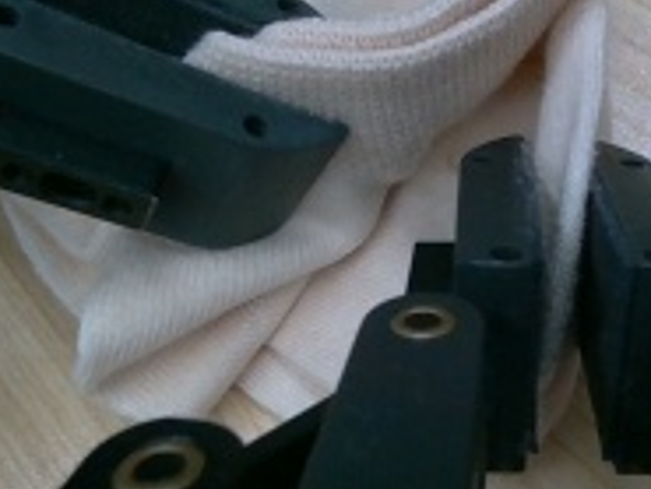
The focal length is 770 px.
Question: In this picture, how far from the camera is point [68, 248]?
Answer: 5.3 inches.

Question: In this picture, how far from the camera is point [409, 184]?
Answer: 4.4 inches.

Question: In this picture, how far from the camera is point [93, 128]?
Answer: 3.1 inches.

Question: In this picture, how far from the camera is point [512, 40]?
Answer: 3.6 inches.

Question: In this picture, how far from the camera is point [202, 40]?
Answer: 3.5 inches.

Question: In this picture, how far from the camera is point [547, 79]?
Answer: 3.9 inches.

